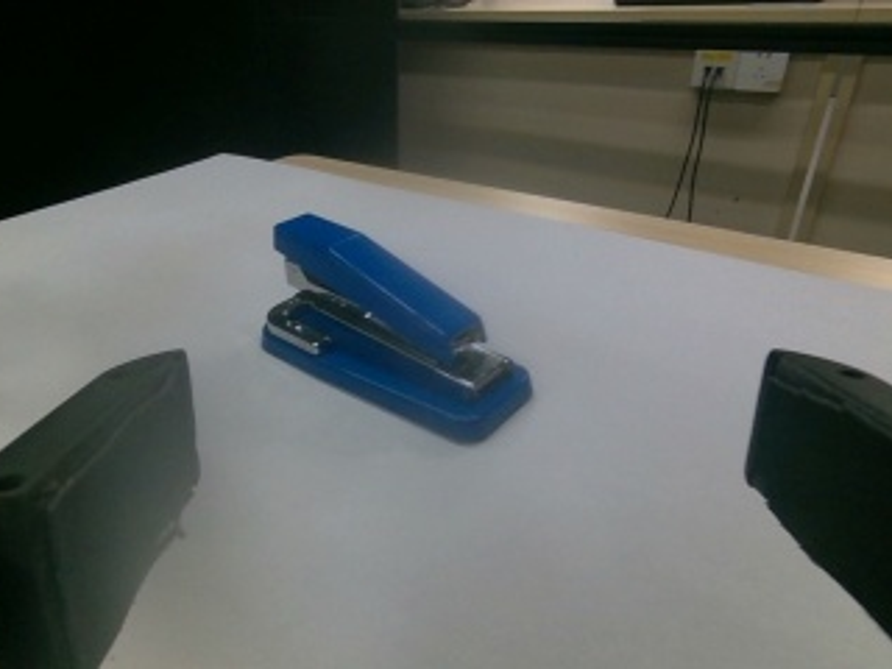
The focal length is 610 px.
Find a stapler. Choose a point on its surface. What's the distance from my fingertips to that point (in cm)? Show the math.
Where the fingertips would meet: pixel (462, 369), depth ≈ 11.2 cm
Stapler: pixel (372, 327), depth ≈ 26.8 cm
Forward = object depth - fingertip depth = 26.8 - 11.2 = 15.6 cm
Right of the fingertips ≈ -2.8 cm
Down from the fingertips ≈ -0.9 cm
Straight-line distance = √(forward² + right² + down²) = √(15.6² + (-2.8)² + (-0.9)²) = 15.9 cm
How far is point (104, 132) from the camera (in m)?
0.851
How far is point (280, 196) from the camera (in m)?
0.507
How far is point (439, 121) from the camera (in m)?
1.642
